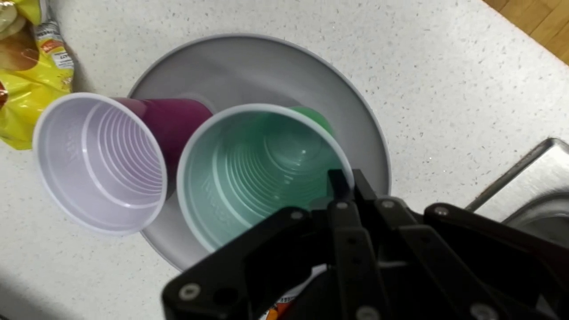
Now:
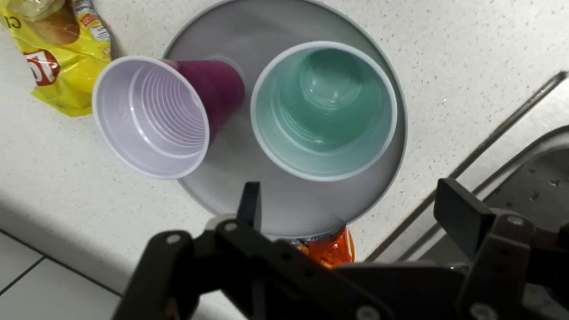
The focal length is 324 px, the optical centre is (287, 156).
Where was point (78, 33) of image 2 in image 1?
[37, 59]
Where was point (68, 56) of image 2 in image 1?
[19, 84]
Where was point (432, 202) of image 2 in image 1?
hidden
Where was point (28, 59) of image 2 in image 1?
out of view
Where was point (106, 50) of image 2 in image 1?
[67, 79]
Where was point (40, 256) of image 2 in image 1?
out of view
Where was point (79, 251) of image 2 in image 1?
[16, 298]
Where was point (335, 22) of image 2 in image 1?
[319, 69]
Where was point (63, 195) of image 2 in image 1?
[4, 233]
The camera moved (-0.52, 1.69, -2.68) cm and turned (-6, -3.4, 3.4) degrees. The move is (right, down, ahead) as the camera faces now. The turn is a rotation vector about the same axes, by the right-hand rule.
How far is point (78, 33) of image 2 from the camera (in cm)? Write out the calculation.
In image 1: (37, 59)
Lens distortion: small
Without the rotation = (37, 59) rotated by (6, 3.4, -3.4) degrees = (52, 40)
Parallax in x = 52 - 78 = -26 px
Pixels from centre = 52 - 287 = -235 px
Depth = (focal length * move right - pixels from centre * move ahead) / parallax = (324 * (-0.52) - (-235) * (-2.68)) / (-26) = (-168.48 - 629.8) / (-26) = -798.28 / (-26) = 30.7 cm
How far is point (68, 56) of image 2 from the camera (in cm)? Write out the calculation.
In image 1: (19, 84)
Lens distortion: small
Without the rotation = (19, 84) rotated by (6, 3.4, -3.4) degrees = (39, 67)
Parallax in x = 39 - 68 = -29 px
Pixels from centre = 39 - 287 = -248 px
Depth = (focal length * move right - pixels from centre * move ahead) / parallax = (324 * (-0.52) - (-248) * (-2.68)) / (-29) = (-168.48 - 664.64) / (-29) = -833.12 / (-29) = 28.7 cm
